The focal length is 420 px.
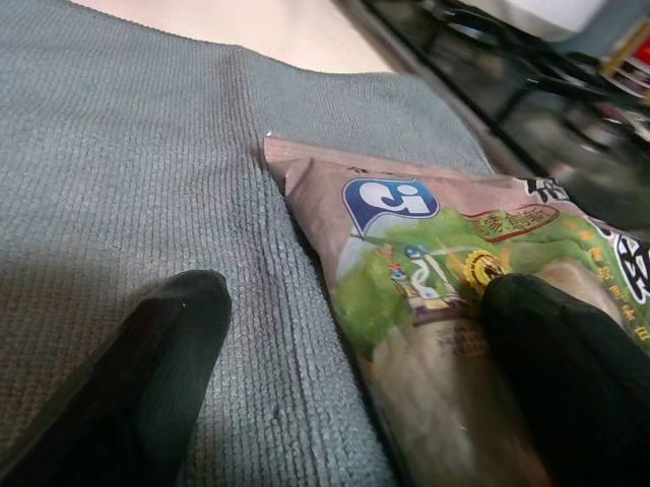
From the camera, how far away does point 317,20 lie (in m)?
0.30

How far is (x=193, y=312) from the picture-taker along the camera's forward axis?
0.08 metres

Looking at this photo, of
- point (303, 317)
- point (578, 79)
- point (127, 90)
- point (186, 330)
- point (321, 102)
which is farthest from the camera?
point (578, 79)

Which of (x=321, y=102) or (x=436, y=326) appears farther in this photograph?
(x=321, y=102)

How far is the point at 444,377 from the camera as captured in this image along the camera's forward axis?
0.275 ft

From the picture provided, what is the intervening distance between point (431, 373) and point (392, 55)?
281mm

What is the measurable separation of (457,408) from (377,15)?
36.1 cm

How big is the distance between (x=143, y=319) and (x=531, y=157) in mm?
238

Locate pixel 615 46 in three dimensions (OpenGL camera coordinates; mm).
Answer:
(247, 173, -352)

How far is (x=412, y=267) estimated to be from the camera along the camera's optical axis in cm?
10.6

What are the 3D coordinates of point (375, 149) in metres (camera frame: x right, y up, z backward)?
(0.022, 0.044, -0.189)

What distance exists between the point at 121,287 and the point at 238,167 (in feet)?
0.18

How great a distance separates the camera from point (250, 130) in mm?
160

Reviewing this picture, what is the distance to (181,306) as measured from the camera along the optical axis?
0.245ft

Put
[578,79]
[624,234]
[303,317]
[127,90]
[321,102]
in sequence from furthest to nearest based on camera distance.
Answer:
[578,79] > [321,102] > [127,90] > [624,234] > [303,317]

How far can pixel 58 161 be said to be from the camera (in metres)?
0.12

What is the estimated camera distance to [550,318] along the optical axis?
74 millimetres

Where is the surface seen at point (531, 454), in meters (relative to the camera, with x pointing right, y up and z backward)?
(0.037, -0.038, -0.075)

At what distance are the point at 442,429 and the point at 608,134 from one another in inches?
12.84

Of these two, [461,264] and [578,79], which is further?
[578,79]

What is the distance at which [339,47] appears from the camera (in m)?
0.28

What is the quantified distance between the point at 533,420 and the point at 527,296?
0.02 m

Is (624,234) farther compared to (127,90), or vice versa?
(127,90)
